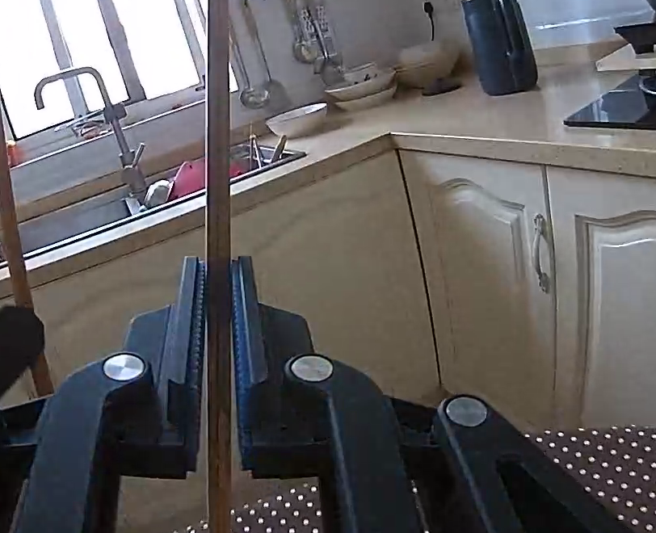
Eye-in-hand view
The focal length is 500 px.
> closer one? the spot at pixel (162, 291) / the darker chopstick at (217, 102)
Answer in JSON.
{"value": "darker chopstick at (217, 102)"}
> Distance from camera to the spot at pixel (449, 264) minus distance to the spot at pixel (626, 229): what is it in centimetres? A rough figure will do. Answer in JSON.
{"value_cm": 45}
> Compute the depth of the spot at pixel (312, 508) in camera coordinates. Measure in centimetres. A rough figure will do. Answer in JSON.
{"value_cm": 35}
